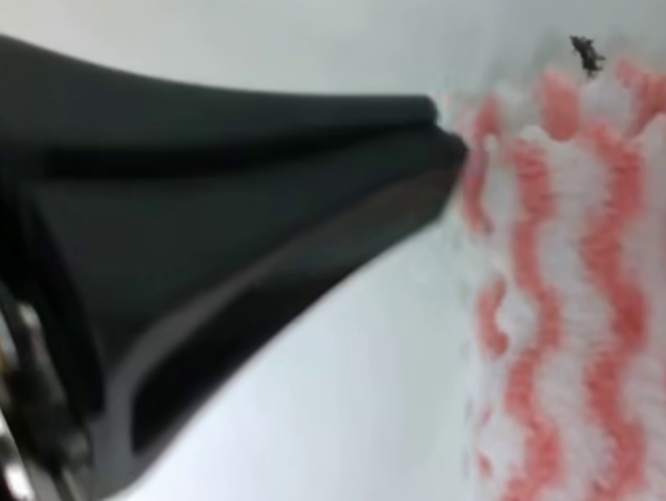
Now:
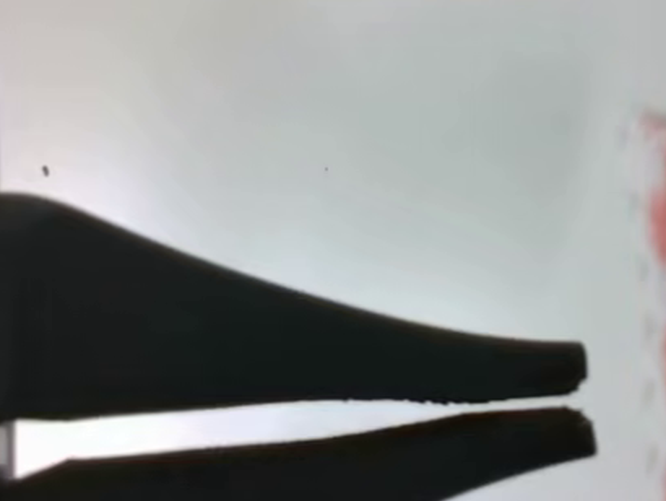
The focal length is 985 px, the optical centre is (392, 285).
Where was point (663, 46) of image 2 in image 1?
[471, 31]
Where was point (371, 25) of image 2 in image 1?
[214, 9]
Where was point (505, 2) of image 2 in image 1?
out of view
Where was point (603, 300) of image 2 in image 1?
[428, 264]
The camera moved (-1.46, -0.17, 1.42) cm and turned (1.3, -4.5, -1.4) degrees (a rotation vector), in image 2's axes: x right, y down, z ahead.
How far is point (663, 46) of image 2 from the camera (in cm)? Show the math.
Match in image 1: (471, 31)
Lens distortion: small
Without the rotation = (471, 31) rotated by (-1.3, 4.5, 1.4) degrees = (555, 55)
Shift in x = 555 - 663 = -108 px
Pixels from centre = 555 - 392 = 163 px
Depth = (focal length * move right - pixels from centre * move ahead) / shift = (985 * (-1.46) - 163 * 1.42) / (-108) = (-1438.1 - 231.46) / (-108) = -1669.56 / (-108) = 15.5 cm
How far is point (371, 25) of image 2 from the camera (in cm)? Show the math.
Match in image 1: (214, 9)
Lens distortion: small
Without the rotation = (214, 9) rotated by (-1.3, 4.5, 1.4) degrees = (300, 33)
Shift in x = 300 - 371 = -71 px
Pixels from centre = 300 - 392 = -92 px
Depth = (focal length * move right - pixels from centre * move ahead) / shift = (985 * (-1.46) - (-92) * 1.42) / (-71) = (-1438.1 - (-130.64)) / (-71) = -1307.46 / (-71) = 18.4 cm
